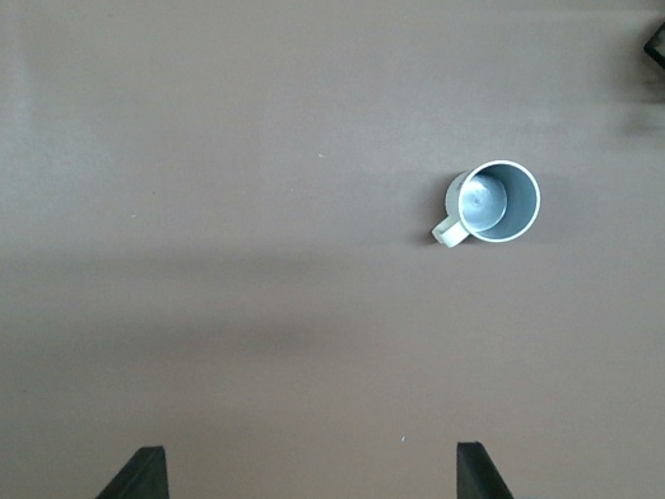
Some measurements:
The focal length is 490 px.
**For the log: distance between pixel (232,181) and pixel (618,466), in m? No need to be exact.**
0.61 metres.

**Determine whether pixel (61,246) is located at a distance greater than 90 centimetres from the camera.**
Nope.

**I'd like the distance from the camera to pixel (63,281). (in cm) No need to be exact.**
62 centimetres.

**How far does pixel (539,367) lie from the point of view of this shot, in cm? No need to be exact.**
60 centimetres.

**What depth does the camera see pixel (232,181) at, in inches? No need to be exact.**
24 inches.

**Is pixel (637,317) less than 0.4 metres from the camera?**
Nope.

